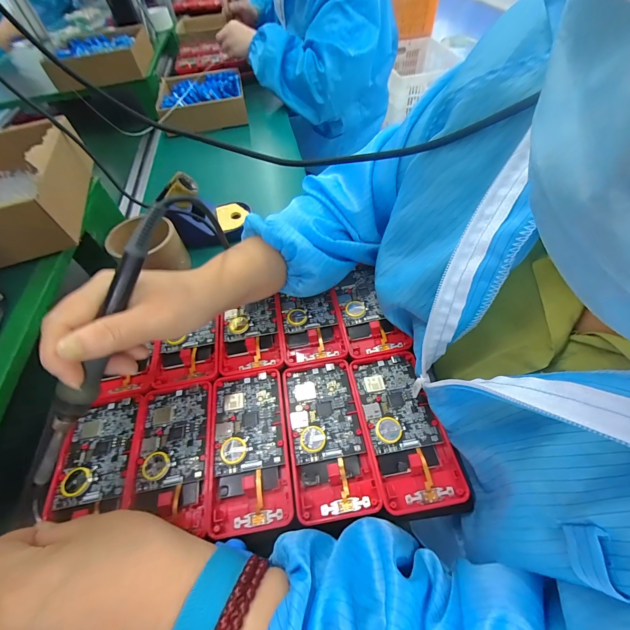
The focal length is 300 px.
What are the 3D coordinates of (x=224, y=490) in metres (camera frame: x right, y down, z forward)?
(-0.070, 0.136, 0.234)

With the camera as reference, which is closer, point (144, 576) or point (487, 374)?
point (144, 576)

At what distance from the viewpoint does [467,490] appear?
215 mm

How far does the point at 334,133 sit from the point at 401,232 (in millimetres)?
731

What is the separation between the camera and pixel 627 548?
0.12 metres

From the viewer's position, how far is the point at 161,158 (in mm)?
631

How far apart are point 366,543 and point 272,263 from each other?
8.90 inches

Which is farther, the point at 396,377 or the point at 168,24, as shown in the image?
the point at 168,24

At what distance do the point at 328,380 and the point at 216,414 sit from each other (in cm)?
10.4

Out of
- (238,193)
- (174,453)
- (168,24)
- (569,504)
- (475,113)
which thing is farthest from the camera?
(168,24)

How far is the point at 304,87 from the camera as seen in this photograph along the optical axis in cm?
67.0

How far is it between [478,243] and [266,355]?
0.21m

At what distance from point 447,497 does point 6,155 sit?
614 millimetres

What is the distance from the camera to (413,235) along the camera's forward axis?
0.25m

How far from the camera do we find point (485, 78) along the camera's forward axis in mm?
190

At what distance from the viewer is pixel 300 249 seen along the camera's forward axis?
10.41 inches

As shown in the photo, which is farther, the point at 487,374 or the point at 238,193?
the point at 238,193

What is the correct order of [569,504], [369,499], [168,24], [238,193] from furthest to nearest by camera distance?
[168,24] → [238,193] → [369,499] → [569,504]

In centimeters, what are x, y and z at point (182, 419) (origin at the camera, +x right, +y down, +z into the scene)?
(-11.6, 9.2, 26.5)

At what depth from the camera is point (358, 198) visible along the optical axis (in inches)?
11.44

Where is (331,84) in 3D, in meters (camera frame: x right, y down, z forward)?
(0.036, -0.504, 0.657)

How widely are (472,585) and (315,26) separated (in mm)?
900

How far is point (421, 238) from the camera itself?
248mm
